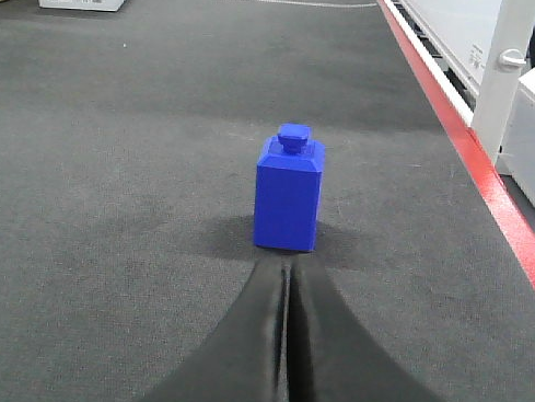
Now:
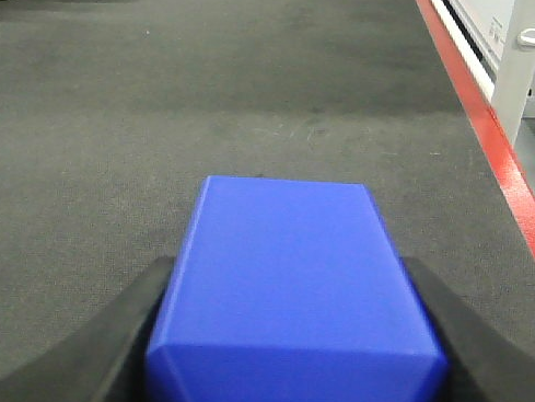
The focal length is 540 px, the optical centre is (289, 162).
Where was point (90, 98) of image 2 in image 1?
[57, 96]
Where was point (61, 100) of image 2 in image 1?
[26, 96]
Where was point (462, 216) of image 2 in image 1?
[445, 223]
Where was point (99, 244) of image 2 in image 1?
[49, 230]
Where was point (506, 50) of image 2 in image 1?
[486, 72]
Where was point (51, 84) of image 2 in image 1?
[17, 82]
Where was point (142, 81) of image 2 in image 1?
[114, 85]
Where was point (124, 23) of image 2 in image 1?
[100, 36]
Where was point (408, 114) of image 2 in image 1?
[388, 130]
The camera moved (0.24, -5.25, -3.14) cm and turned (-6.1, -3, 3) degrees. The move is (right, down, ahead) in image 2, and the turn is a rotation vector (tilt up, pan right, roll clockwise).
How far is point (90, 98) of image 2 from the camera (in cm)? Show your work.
Match in image 1: (57, 96)
Lens distortion: small
With the camera's turn undone = (57, 96) rotated by (6.1, 3, -3) degrees = (81, 50)
Disparity in y = 50 − 98 = -48 px
Pixels from centre = 50 − 162 = -112 px
Depth = (focal length × move down − pixels from centre × move ahead) ÷ disparity = (540 × (-5.25) − (-112) × (-3.14)) ÷ (-48) = (-2835 − 351.68) ÷ (-48) = -3186.68 ÷ (-48) = 66.4 cm
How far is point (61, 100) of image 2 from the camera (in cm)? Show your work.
Match in image 1: (26, 96)
Lens distortion: small
With the camera's turn undone = (26, 96) rotated by (6.1, 3, -3) degrees = (51, 52)
Disparity in y = 52 − 100 = -48 px
Pixels from centre = 52 − 162 = -110 px
Depth = (focal length × move down − pixels from centre × move ahead) ÷ disparity = (540 × (-5.25) − (-110) × (-3.14)) ÷ (-48) = (-2835 − 345.4) ÷ (-48) = -3180.4 ÷ (-48) = 66.3 cm
